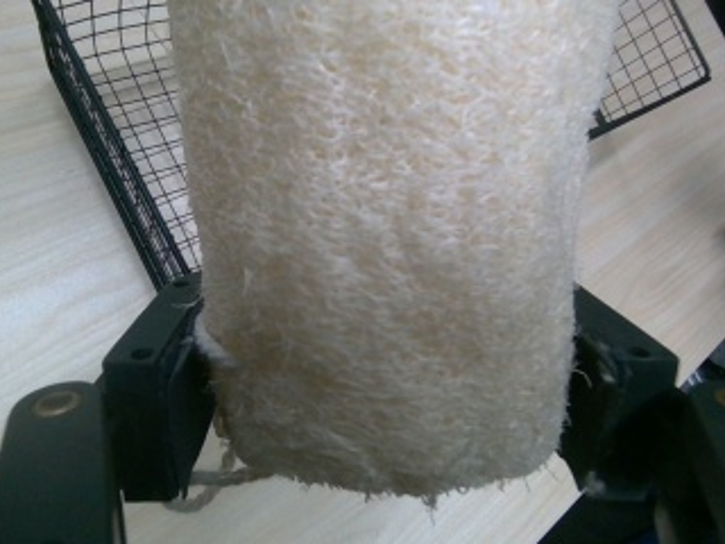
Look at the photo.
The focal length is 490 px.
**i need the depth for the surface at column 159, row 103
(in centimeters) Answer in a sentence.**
Seen from the camera, the surface at column 159, row 103 lies at a depth of 24.7 cm.

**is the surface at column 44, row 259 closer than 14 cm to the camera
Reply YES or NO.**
NO

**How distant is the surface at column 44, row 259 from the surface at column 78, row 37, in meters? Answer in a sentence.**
The surface at column 78, row 37 and the surface at column 44, row 259 are 0.115 m apart.

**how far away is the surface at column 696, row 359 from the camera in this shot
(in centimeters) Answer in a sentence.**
In this image, the depth of the surface at column 696, row 359 is roughly 40.8 cm.

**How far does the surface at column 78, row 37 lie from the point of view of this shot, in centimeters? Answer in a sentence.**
Seen from the camera, the surface at column 78, row 37 lies at a depth of 23.3 cm.

